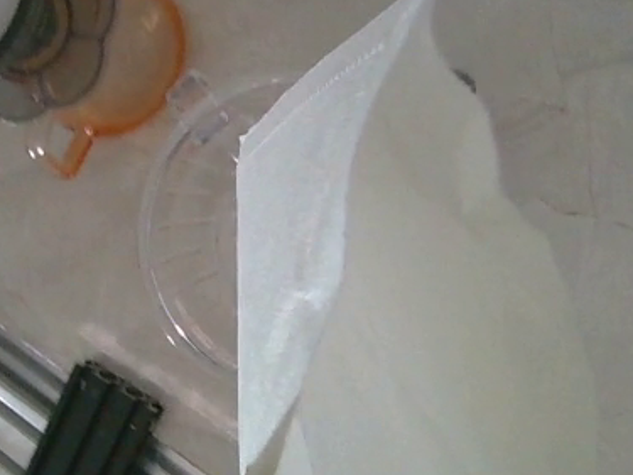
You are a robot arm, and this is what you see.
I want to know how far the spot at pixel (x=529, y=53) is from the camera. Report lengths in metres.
0.367 metres
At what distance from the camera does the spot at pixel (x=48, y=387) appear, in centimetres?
41.2 centimetres
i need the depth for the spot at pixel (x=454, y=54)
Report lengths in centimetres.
37.3 centimetres
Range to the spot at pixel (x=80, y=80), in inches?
12.4 inches
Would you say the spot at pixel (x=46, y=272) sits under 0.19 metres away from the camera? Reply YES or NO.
NO
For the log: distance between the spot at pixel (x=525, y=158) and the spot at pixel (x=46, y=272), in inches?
11.7 inches
